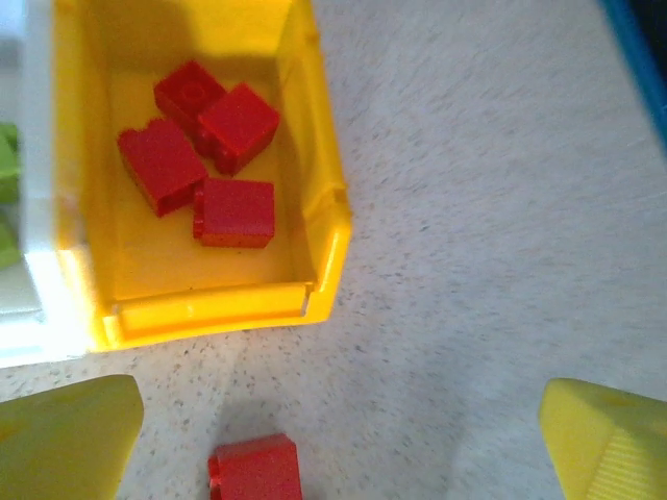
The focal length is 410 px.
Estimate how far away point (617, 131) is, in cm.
40.2
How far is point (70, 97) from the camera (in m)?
0.166
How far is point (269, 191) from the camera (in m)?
0.230
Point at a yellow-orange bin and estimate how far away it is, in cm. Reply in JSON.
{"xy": [147, 285], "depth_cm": 22.6}
